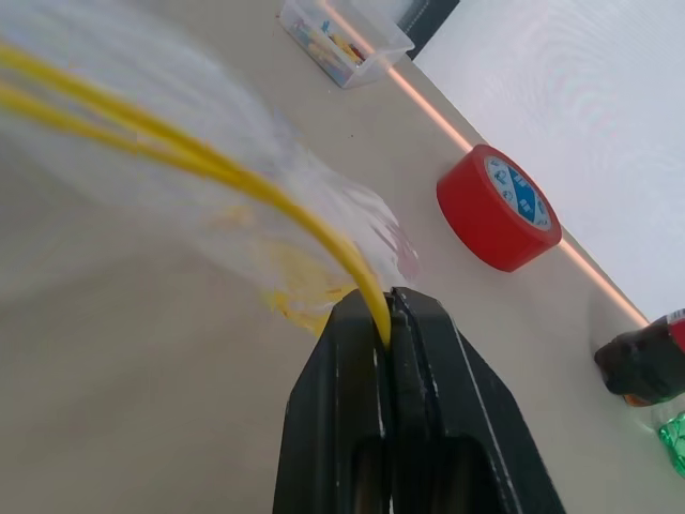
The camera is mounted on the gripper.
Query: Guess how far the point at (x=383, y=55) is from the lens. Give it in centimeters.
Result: It's about 38 cm away.
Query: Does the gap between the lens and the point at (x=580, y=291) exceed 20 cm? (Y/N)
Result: Y.
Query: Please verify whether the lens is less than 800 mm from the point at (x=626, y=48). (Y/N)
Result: Y.
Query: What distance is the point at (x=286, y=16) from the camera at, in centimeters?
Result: 37 cm.
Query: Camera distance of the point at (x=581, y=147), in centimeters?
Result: Around 66 cm.
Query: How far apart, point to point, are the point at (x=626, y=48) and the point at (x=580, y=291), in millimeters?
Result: The distance is about 377 mm.
